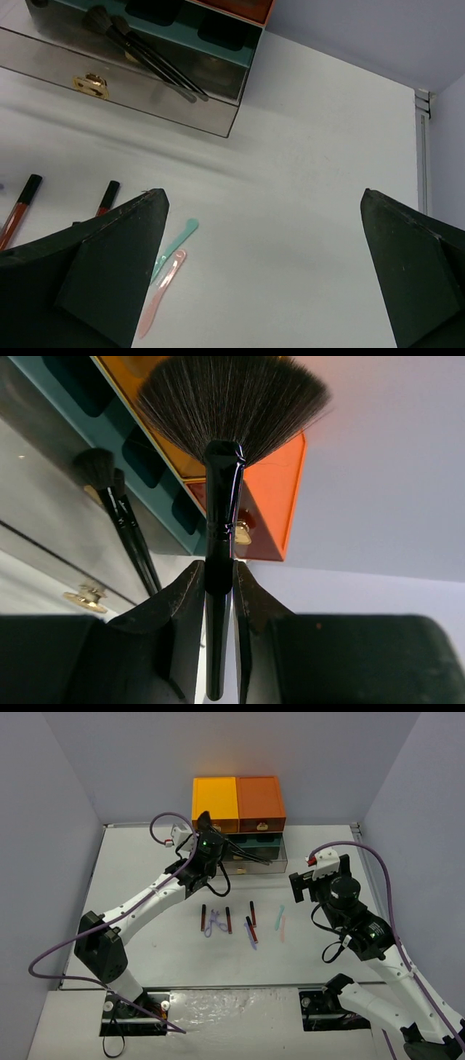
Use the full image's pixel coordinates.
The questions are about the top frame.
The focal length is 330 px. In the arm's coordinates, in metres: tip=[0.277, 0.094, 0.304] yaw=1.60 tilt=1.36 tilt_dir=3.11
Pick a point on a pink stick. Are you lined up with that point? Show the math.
Pink stick: at (164, 284)
Spot straight below the gripper: (199, 278)
Gap right in the image ≈ -0.041 m
Gap up in the image ≈ -0.009 m
Image right, in the arm's axes = (cos(yaw), sin(yaw)) = (cos(1.60), sin(1.60)) = (-0.029, 1.000)
Image up, in the arm's axes = (-sin(yaw), cos(yaw)) = (-1.000, -0.029)
Move = gap right × image right + gap up × image up = -0.041 × (-0.029, 1.000) + (-0.009) × (-1.000, -0.029) = (0.010, -0.041) m
Target = tip + move = (0.277, 0.094) + (0.010, -0.041) = (0.287, 0.053) m
Length of the move = √(0.010² + (-0.041)²) = 0.042 m
Lined up (within 0.02 m)? 0.042 ≥ 0.02, so no
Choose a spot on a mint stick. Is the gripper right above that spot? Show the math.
Mint stick: at (178, 238)
Spot straight below the gripper: (199, 278)
Gap right in the image ≈ -0.032 m
Gap up in the image ≈ 0.048 m
Image right, in the arm's axes = (cos(yaw), sin(yaw)) = (cos(1.60), sin(1.60)) = (-0.029, 1.000)
Image up, in the arm's axes = (-sin(yaw), cos(yaw)) = (-1.000, -0.029)
Move = gap right × image right + gap up × image up = -0.032 × (-0.029, 1.000) + 0.048 × (-1.000, -0.029) = (-0.047, -0.033) m
Target = tip + move = (0.277, 0.094) + (-0.047, -0.033) = (0.230, 0.061) m
Length of the move = √((-0.047)² + (-0.033)²) = 0.057 m
Lined up (within 0.02 m)? 0.057 ≥ 0.02, so no
